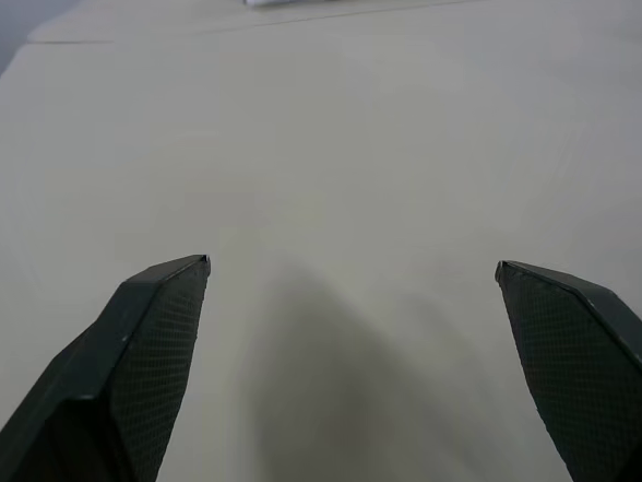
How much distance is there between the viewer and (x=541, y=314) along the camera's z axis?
0.083 metres

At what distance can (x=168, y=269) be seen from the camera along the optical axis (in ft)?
0.278

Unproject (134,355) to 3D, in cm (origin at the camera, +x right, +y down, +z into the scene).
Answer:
(-2.7, 1.7, 6.2)

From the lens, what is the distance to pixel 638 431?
0.058 m

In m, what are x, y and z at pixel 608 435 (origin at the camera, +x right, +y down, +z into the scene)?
(0.043, 0.029, 0.062)

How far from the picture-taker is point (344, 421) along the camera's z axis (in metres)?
0.103

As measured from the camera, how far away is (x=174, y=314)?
79 millimetres

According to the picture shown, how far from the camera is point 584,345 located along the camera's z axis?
0.068m

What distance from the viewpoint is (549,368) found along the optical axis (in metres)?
0.078

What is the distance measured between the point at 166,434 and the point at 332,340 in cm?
5.4

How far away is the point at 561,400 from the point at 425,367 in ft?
0.130

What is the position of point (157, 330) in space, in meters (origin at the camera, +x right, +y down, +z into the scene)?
(-0.027, 0.015, 0.071)

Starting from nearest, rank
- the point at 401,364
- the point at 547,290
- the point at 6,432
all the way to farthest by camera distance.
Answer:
the point at 6,432 → the point at 547,290 → the point at 401,364

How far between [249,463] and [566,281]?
7.6cm

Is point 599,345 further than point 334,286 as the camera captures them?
No

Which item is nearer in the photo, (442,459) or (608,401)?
(608,401)

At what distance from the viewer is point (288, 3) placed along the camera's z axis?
1.093 ft

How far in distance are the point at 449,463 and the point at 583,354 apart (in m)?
0.041

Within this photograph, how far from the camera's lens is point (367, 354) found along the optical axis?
116mm

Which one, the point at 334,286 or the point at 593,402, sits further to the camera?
the point at 334,286

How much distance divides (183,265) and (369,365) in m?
0.056

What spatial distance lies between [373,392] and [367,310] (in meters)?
0.025

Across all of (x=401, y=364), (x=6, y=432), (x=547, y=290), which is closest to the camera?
(x=6, y=432)
